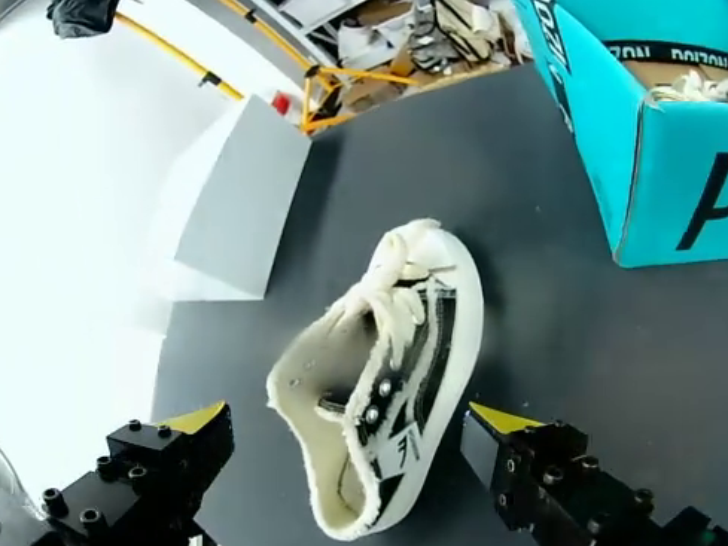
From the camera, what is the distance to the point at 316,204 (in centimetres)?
42.7

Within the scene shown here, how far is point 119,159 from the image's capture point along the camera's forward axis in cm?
114.1

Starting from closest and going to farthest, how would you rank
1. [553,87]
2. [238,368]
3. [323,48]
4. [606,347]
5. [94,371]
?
1. [606,347]
2. [553,87]
3. [238,368]
4. [94,371]
5. [323,48]

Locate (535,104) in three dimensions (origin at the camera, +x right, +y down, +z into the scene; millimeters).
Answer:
(192, -193, 279)

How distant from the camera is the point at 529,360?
0.202 m

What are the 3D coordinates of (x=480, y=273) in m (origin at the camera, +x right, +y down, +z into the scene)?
(0.098, -0.001, 0.253)

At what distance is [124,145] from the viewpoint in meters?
1.151

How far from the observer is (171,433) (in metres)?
0.069

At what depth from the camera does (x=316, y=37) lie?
1860 mm

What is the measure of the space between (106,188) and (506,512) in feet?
5.595

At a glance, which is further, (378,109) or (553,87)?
(378,109)

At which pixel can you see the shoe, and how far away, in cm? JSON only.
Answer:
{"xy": [386, 371], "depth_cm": 17.7}

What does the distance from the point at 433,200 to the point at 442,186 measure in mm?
18

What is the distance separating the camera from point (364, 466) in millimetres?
159

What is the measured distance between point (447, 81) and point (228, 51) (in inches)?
54.10

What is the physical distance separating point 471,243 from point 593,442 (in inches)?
7.62

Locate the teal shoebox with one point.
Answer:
[706, 170]

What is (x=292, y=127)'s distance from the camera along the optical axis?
475 mm

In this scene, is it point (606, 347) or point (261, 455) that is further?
point (261, 455)
